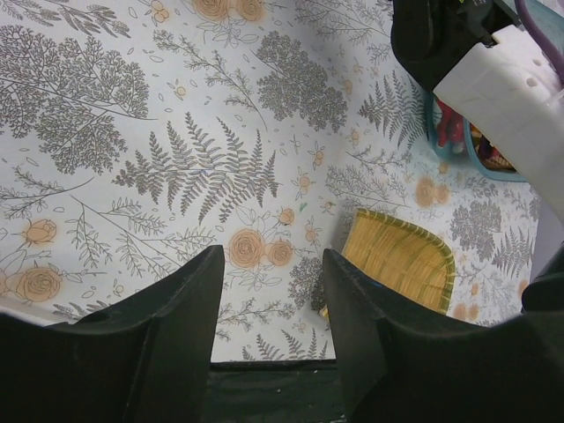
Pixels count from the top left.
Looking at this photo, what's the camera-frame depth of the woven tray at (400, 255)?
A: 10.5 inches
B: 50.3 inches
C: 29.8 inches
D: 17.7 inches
D
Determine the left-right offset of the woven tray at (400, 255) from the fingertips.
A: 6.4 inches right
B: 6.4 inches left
A
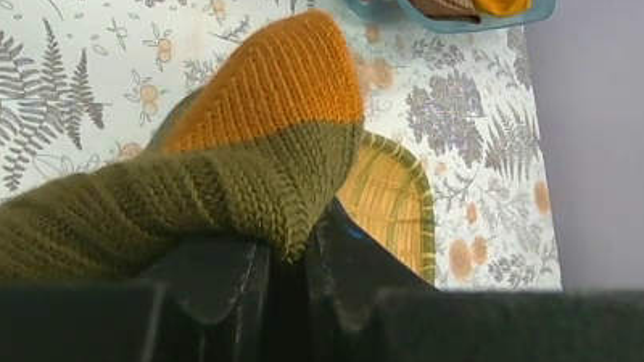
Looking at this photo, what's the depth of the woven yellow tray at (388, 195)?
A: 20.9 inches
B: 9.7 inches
A
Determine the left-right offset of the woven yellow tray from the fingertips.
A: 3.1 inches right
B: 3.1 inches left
A
